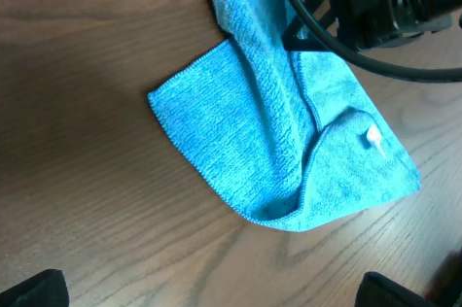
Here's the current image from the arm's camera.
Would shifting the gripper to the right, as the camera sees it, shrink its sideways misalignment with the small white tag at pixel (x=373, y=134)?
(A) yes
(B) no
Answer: (A)
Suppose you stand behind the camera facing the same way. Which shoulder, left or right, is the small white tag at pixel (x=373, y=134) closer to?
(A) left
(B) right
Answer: (B)
